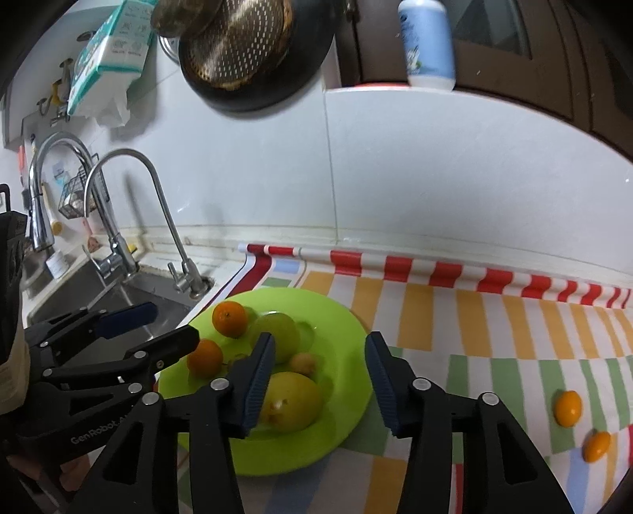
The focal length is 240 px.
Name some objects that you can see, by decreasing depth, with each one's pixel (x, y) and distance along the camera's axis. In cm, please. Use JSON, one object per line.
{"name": "chrome faucet", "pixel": [191, 278], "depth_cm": 35.2}
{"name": "green plate", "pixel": [328, 330], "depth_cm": 24.8}
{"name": "green apple", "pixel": [285, 332], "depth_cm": 21.4}
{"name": "small brown fruit", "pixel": [304, 363], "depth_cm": 20.3}
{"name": "green apple", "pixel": [292, 401], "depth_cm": 15.1}

